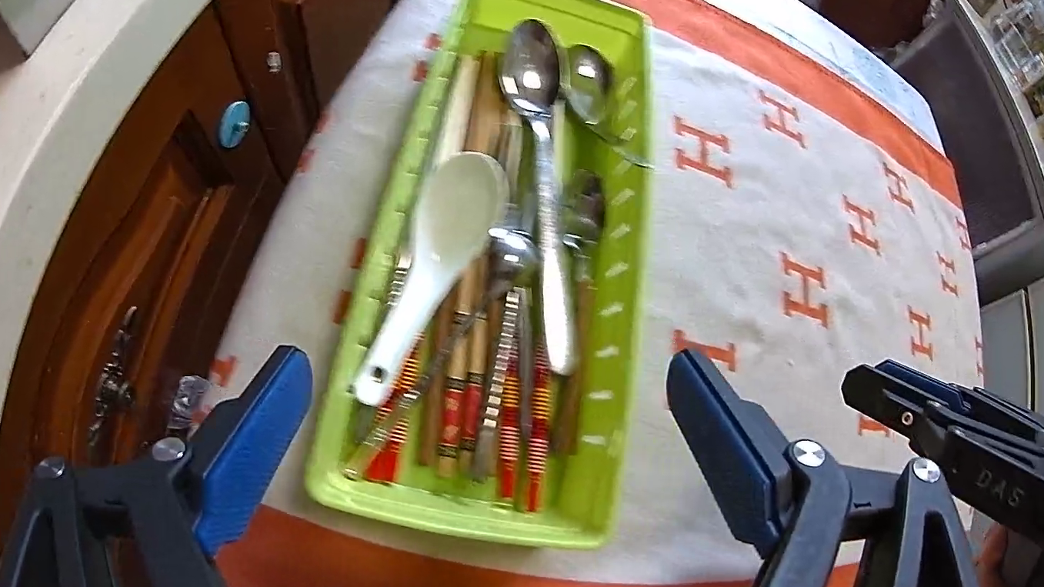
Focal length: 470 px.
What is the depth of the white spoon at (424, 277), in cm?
21.5
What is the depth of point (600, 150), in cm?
27.6
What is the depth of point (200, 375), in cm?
35.8
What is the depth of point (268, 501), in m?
0.175
